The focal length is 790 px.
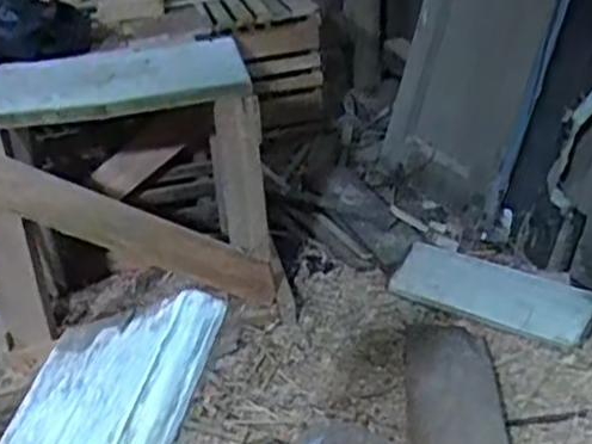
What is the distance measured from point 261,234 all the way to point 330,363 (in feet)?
0.578

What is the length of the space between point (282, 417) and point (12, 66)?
1.813 feet

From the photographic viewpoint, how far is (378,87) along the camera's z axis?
2002 mm

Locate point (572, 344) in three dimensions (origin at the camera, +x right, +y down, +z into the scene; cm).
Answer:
(31.7, 14.0, 91.8)

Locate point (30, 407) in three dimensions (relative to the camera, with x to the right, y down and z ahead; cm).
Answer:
(-10.7, 7.5, 32.0)

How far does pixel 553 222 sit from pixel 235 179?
0.442 metres

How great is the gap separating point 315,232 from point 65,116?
468 millimetres

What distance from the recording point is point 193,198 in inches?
47.45

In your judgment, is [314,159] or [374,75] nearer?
[314,159]

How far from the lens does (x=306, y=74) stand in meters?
1.653

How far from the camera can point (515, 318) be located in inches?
38.43

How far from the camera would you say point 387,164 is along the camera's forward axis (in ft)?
4.716

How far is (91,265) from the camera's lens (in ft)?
3.873

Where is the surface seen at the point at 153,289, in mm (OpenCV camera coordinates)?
(-205, 97, 1139)

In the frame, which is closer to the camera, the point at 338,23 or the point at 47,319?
the point at 47,319

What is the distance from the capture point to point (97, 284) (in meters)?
1.183

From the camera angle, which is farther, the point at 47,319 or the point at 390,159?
the point at 390,159

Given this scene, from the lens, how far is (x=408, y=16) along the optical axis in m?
2.083

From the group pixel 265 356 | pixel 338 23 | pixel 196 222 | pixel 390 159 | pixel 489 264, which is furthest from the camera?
pixel 338 23

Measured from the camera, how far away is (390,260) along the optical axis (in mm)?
1103

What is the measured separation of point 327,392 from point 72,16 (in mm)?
631

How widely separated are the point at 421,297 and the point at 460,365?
5.70 inches

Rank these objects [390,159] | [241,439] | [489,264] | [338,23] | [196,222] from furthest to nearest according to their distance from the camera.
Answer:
1. [338,23]
2. [390,159]
3. [196,222]
4. [489,264]
5. [241,439]
